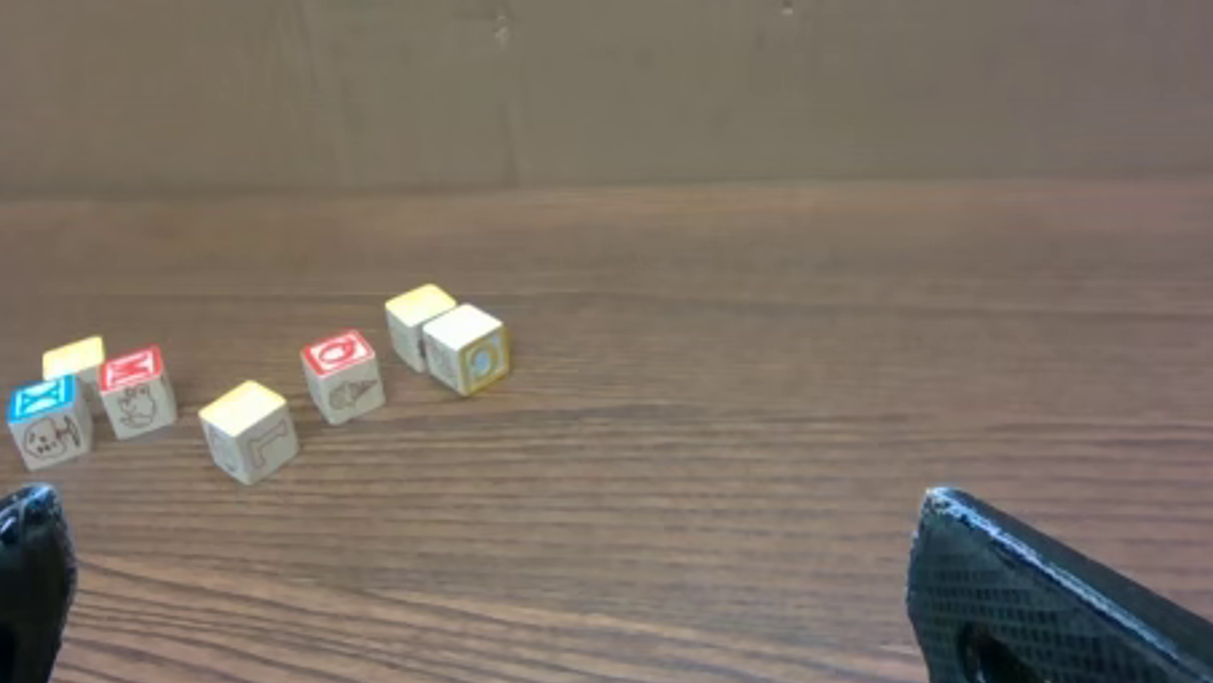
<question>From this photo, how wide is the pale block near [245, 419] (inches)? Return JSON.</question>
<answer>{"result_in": 1.6}</answer>
